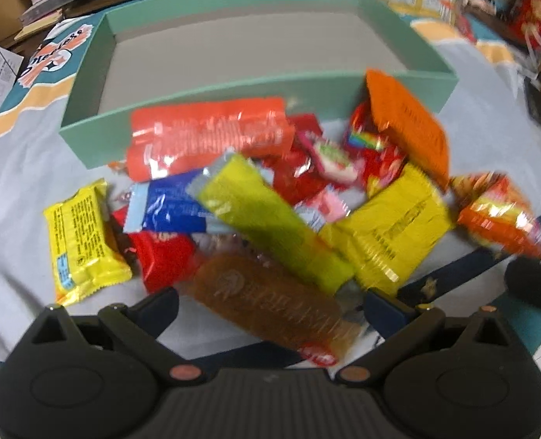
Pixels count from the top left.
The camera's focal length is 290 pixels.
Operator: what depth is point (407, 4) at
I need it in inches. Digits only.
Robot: 14.7
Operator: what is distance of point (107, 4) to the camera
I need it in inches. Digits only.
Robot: 15.5
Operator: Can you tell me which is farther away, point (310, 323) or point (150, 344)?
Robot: point (310, 323)
